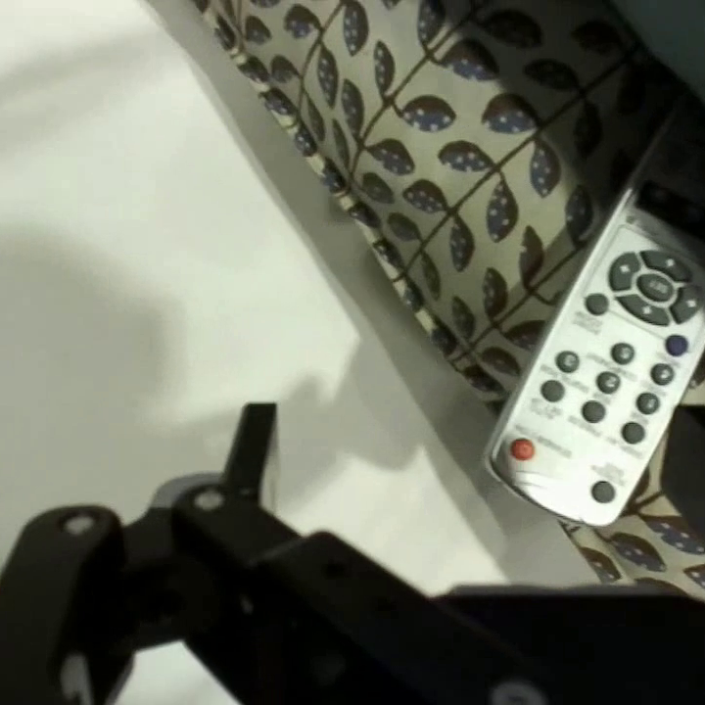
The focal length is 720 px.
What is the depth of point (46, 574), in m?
0.096
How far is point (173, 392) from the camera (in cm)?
35.7
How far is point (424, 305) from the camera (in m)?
0.308
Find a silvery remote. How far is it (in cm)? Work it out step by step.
Pixel: (587, 414)
Endpoints: (574, 282), (704, 348)
Apparent size = sqrt((704 - 574)^2 + (348 - 282)^2) = 146 px
Physical size: about 4.6 cm
Depth = focal length * physical size / apparent size = 720 * 4.6 / 146 = 22.7 cm
